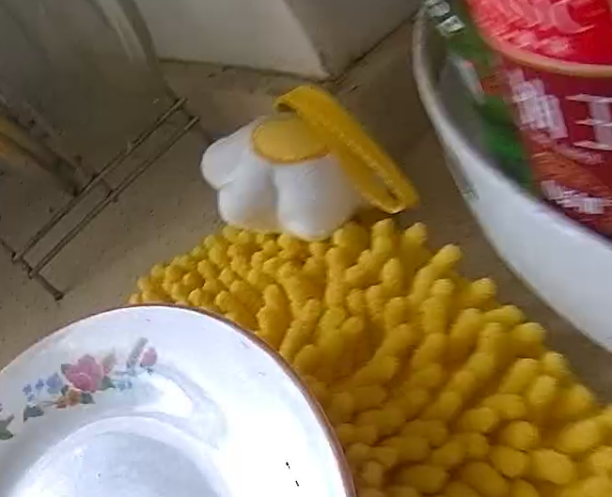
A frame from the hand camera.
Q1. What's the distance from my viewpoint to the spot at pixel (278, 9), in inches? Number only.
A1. 11.0

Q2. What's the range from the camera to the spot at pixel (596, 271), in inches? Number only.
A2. 6.3

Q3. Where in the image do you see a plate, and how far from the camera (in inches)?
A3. (148, 493), 6.6 inches

